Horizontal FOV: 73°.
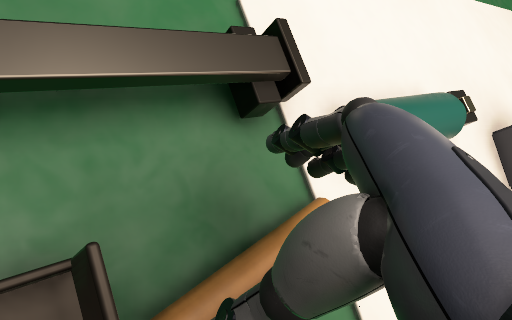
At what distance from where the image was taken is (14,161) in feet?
0.650

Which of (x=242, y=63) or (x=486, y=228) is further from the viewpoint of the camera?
(x=242, y=63)

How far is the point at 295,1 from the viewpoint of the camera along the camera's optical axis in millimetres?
392

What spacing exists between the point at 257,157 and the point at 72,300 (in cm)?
16.9

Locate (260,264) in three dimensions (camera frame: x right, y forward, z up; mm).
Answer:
(3, 231, -70)

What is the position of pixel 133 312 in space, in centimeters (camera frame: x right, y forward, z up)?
(-7.3, 20.5, -9.1)

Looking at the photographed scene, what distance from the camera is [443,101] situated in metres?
0.379

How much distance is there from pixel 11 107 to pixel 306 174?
8.80 inches

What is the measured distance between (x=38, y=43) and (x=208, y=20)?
0.567 feet

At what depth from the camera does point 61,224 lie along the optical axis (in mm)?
200

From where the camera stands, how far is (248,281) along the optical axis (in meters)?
0.221

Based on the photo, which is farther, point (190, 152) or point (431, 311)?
point (190, 152)

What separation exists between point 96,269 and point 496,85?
77.1cm

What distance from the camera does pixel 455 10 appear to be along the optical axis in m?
0.680

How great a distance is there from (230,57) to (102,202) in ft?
0.424

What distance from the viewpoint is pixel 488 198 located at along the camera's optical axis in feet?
0.270

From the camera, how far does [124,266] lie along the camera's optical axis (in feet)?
0.691

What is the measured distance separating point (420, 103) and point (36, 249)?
1.136ft

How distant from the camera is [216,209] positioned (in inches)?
10.14

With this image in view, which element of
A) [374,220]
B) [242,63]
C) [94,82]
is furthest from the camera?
[242,63]

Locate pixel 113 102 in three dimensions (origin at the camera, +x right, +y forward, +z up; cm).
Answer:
(-10.0, 24.2, 4.0)

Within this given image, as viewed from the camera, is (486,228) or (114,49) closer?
(486,228)

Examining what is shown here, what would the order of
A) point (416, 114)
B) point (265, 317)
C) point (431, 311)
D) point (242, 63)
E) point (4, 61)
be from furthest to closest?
point (416, 114), point (242, 63), point (4, 61), point (265, 317), point (431, 311)
